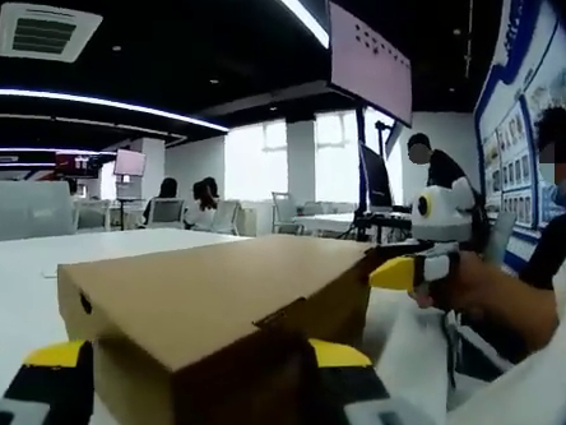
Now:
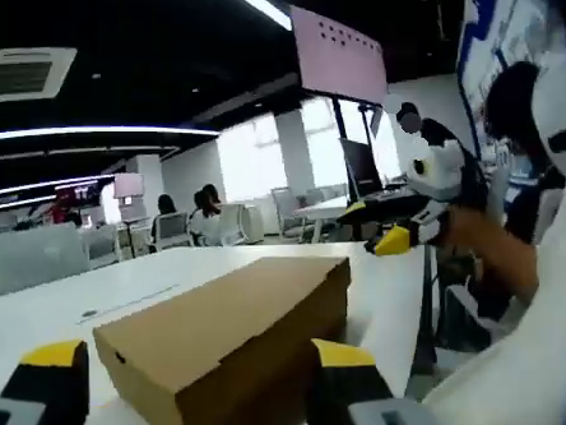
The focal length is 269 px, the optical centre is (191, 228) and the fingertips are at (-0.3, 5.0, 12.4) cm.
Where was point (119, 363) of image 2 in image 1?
[82, 310]
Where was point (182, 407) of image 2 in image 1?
[176, 403]
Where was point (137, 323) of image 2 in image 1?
[116, 271]
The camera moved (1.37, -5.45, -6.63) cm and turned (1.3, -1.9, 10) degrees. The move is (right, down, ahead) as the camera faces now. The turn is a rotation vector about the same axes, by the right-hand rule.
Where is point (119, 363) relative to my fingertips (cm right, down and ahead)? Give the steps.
Match in image 1: (82, 310)
Lens distortion: too large to triangulate
Depth by eye: about 21.2 cm
Right of the camera: about -6.5 cm
Down from the camera: about 12.0 cm
From the fingertips = (right, down, depth) - fingertips = (-6.5, 12.0, 21.2) - (-0.3, 5.0, 12.4) = (-6.2, 7.0, 8.8) cm
Would the fingertips close on that exact spot? no
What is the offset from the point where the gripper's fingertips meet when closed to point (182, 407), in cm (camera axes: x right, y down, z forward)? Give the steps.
Match in image 1: (176, 403)
Lens distortion: too large to triangulate
Depth by eye: about 14.3 cm
Right of the camera: about -0.5 cm
Down from the camera: about 11.4 cm
From the fingertips = (right, down, depth) - fingertips = (-0.5, 11.4, 14.3) - (-0.3, 5.0, 12.4) = (-0.2, 6.4, 1.9) cm
Would the fingertips close on that exact spot? no
